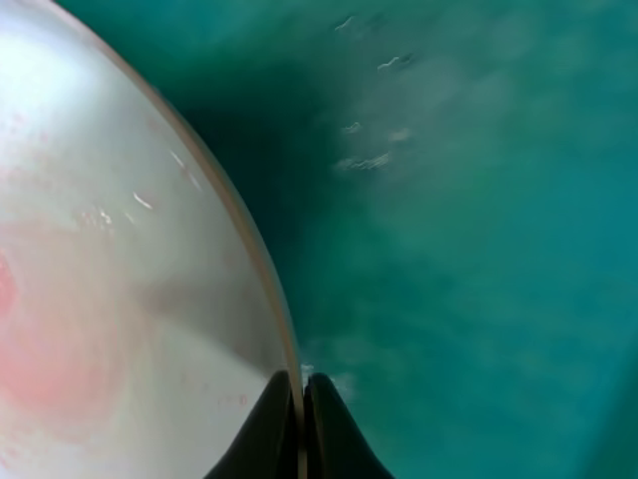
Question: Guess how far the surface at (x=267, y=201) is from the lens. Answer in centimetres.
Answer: about 13.5 cm

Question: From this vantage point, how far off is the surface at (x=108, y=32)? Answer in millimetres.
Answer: about 122 mm

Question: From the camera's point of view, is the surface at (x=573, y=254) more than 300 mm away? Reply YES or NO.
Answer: NO

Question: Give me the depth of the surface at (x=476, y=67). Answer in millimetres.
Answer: about 126 mm

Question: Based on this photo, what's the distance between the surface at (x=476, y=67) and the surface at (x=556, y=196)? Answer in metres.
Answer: about 0.046 m

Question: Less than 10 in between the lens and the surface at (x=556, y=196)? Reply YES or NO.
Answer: YES

